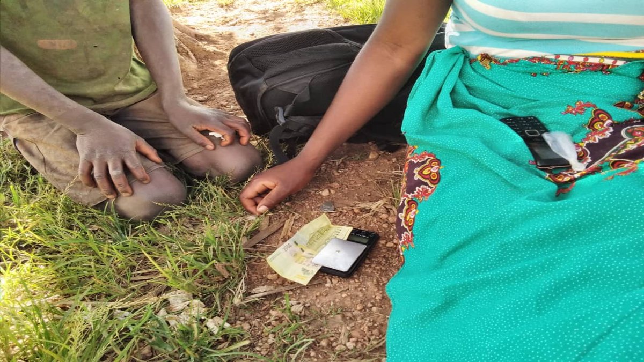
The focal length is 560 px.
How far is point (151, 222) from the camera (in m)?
1.090
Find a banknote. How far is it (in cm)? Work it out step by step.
Pixel: (305, 249)
Opposite edges: (277, 273), (349, 226)
Span in pixels = sqrt((349 - 277)^2 + (273 - 226)^2) = 86 px
Actual span ≈ 15.1 cm
Distance from the camera = focal length * actual span / span in pixels = 560 * 15.1 / 86 = 98.3 cm
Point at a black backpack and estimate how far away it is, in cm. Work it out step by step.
Pixel: (307, 83)
Opposite edges: (229, 80), (409, 89)
Span in pixels = sqrt((409 - 229)^2 + (89 - 80)^2) = 180 px
Actual span ≈ 38.1 cm
Distance from the camera = focal length * actual span / span in pixels = 560 * 38.1 / 180 = 118.5 cm
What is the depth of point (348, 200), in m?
1.117
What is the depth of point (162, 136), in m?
1.203
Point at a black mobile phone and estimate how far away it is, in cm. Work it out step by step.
Pixel: (535, 141)
Opposite edges: (514, 116), (558, 167)
Span in pixels = sqrt((558 - 514)^2 + (167 - 116)^2) = 67 px
Actual span ≈ 9.0 cm
Distance from the camera = focal length * actual span / span in pixels = 560 * 9.0 / 67 = 75.2 cm
